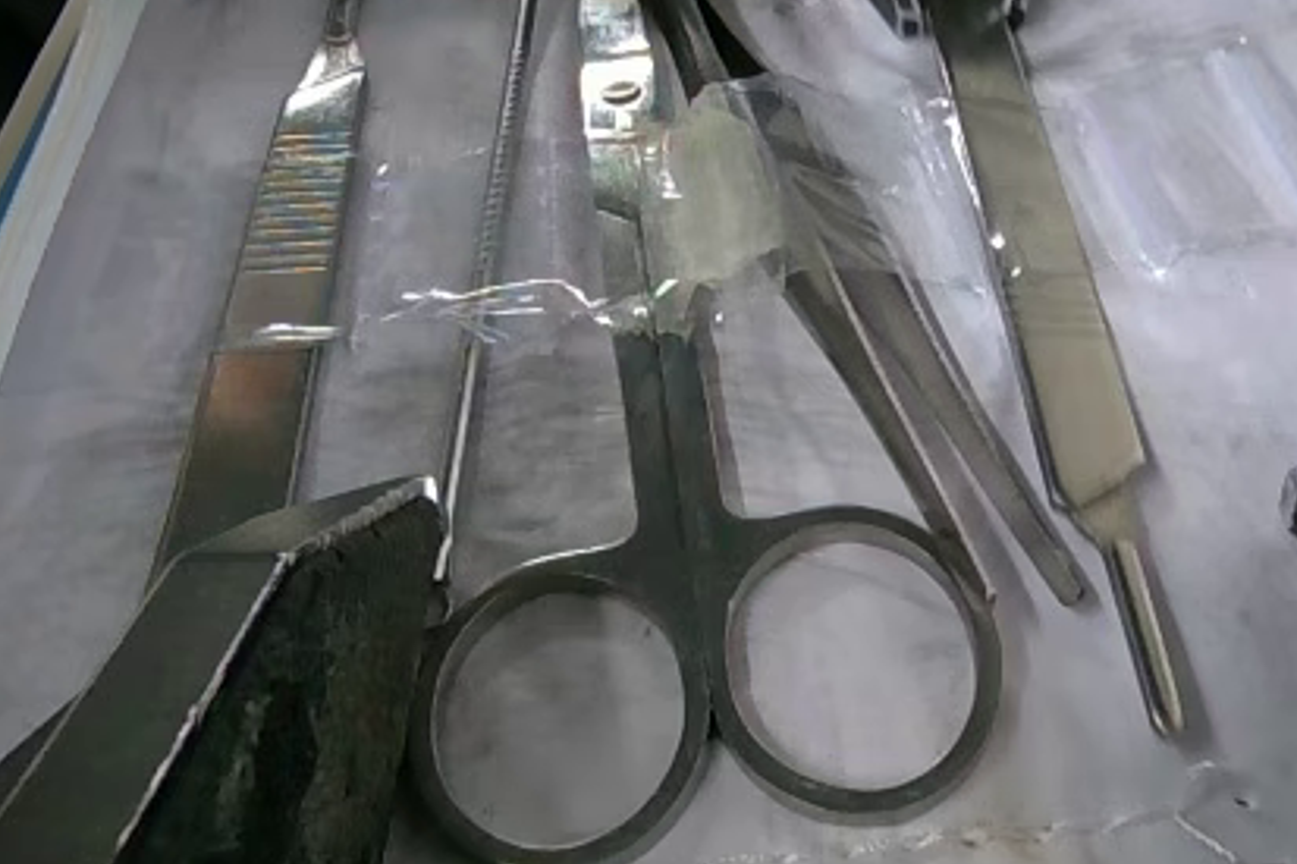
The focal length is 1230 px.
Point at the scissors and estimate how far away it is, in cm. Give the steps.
Position in the image: (695, 557)
Opposite edges: (447, 620), (953, 522)
Span in pixels = sqrt((953 - 447)^2 + (620 - 522)^2) = 515 px
True span: about 4.3 cm
Depth = focal length * true span / span in pixels = 1230 * 4.3 / 515 = 10.3 cm
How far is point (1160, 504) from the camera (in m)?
0.11
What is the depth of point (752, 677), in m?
0.10
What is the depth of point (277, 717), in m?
0.07
